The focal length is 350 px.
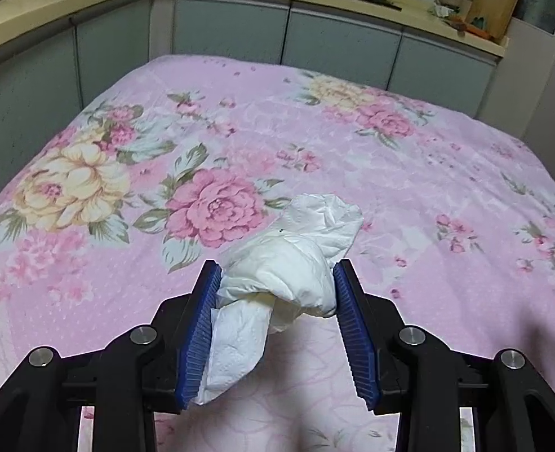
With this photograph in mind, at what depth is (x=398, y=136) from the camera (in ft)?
1.320

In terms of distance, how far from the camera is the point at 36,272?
0.190 meters

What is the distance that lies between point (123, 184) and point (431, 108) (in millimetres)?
461

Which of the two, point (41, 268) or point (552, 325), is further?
point (552, 325)

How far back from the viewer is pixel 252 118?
36.9cm

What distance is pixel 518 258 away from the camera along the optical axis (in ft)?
0.903

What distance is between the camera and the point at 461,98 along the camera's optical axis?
1.050m

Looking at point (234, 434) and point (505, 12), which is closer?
point (234, 434)

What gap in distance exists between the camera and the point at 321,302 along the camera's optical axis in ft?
0.342

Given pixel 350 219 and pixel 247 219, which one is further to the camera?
pixel 247 219

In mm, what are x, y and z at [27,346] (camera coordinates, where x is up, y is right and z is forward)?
(-74, -142, 154)

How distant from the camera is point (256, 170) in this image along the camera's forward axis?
0.305 m

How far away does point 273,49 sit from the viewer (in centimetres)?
98.7

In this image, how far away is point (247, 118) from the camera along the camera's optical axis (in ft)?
1.205

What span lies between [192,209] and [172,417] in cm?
15.5

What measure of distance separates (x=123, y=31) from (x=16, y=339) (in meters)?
0.891

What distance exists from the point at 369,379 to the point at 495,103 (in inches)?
49.09

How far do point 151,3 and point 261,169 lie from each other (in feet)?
3.112

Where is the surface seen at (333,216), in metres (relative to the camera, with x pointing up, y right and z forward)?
(0.003, 0.022, 0.135)

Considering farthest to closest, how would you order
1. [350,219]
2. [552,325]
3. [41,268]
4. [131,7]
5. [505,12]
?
[505,12]
[131,7]
[552,325]
[41,268]
[350,219]

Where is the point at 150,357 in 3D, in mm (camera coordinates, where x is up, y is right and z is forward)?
(-31, -28, 72)

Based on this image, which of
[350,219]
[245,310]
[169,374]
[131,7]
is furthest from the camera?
[131,7]

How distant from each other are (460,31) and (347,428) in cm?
116.8
